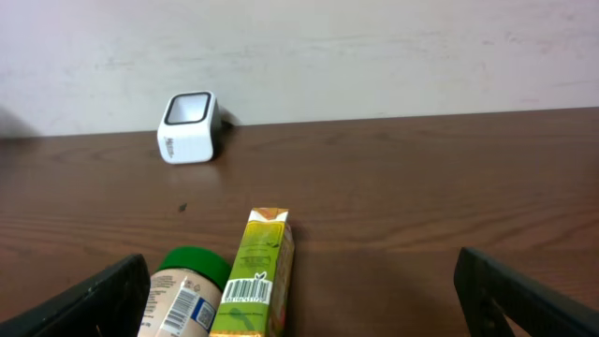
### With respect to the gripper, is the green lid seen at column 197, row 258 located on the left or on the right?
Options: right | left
left

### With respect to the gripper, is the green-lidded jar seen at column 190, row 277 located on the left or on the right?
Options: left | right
left

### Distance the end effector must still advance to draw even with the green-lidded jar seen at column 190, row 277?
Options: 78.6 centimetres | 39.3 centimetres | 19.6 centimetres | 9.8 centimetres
9.8 centimetres

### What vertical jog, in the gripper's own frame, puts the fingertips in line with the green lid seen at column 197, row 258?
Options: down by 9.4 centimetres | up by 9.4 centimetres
down by 9.4 centimetres

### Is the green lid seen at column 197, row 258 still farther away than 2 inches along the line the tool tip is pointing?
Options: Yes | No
Yes

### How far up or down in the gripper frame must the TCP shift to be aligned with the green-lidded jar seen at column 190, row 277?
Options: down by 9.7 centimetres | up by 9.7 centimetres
down by 9.7 centimetres

